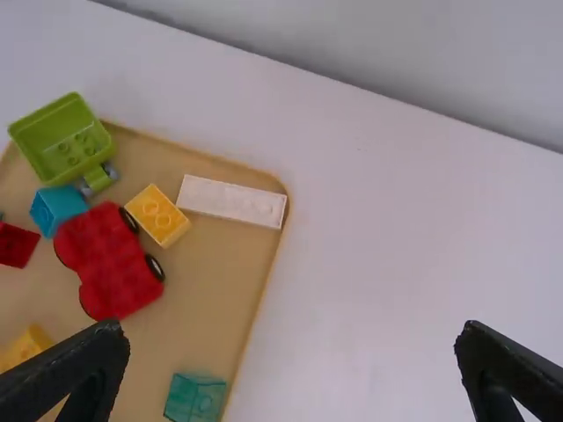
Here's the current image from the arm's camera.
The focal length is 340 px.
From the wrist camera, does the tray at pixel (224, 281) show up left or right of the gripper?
left
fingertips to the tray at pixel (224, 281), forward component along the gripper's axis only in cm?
17.8 cm
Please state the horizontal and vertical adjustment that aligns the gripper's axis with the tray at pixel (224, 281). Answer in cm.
5.8 cm to the left, then 11.6 cm down
